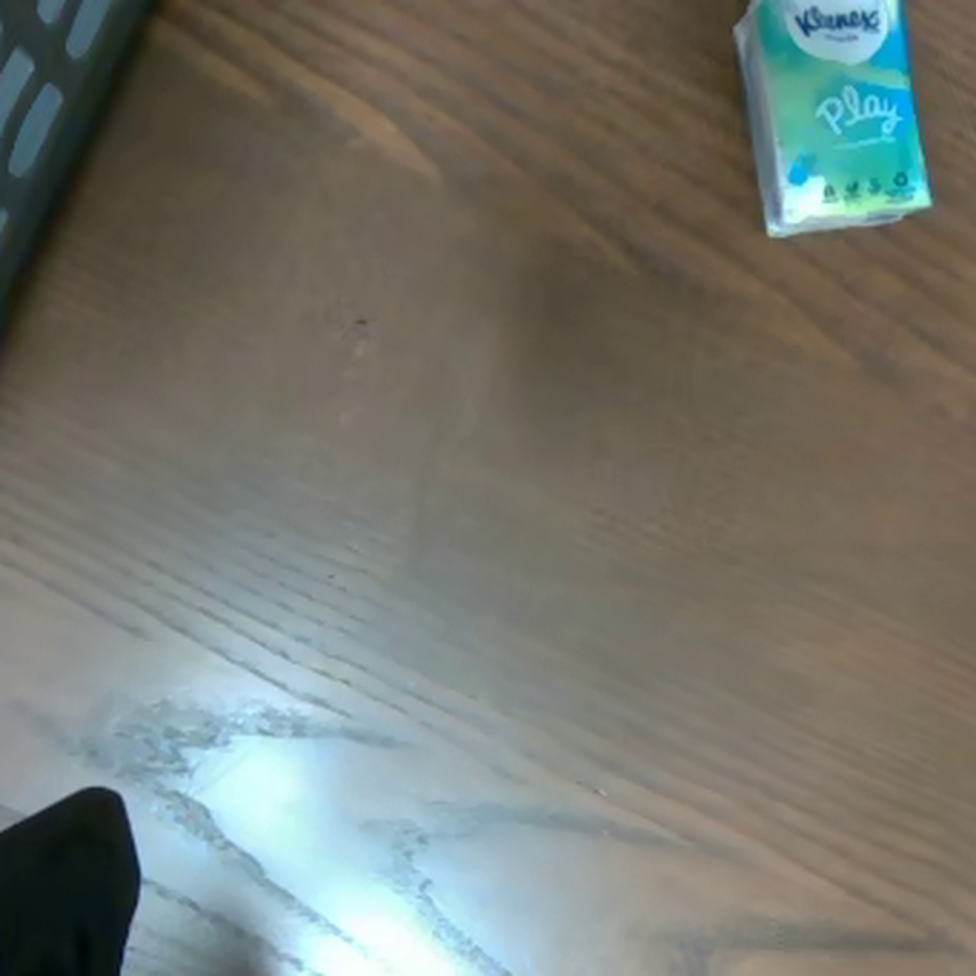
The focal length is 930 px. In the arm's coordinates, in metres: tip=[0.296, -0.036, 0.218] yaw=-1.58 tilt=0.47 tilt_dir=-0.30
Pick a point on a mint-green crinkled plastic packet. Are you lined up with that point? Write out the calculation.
Mint-green crinkled plastic packet: pixel (840, 158)
Where the gripper would land: (476, 606)
Offset right in the image ≈ 0.114 m
Offset up in the image ≈ 0.149 m
Image right, in the arm's axes = (cos(yaw), sin(yaw)) = (cos(-1.58), sin(-1.58)) = (-0.009, -1.000)
Image up, in the arm's axes = (-sin(yaw), cos(yaw)) = (1.000, -0.009)
Move = offset right * image right + offset up * image up = 0.114 * (-0.009, -1.000) + 0.149 * (1.000, -0.009) = (0.148, -0.115) m
Goal = tip + move = (0.296, -0.036) + (0.148, -0.115) = (0.444, -0.151) m
Distance to move = sqrt(0.148^2 + (-0.115)^2) = 0.187 m
Lined up (within 0.02 m)? 0.187 >= 0.02, so no
